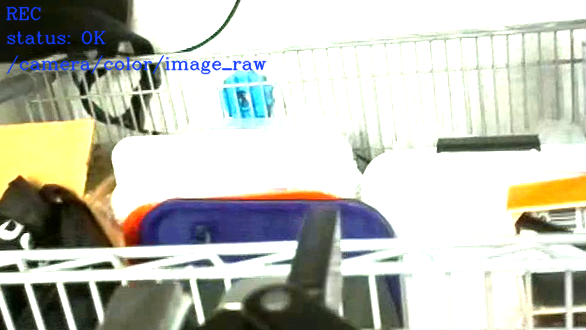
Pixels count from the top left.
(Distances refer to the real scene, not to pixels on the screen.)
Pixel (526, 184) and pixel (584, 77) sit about 8 inches from each other.
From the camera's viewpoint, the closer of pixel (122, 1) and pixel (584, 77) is pixel (584, 77).
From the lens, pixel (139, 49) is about 42 inches away.
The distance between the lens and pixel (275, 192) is 32 inches.
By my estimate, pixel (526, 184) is 29 inches from the camera.
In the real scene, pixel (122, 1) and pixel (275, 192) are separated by 17 inches, point to point.
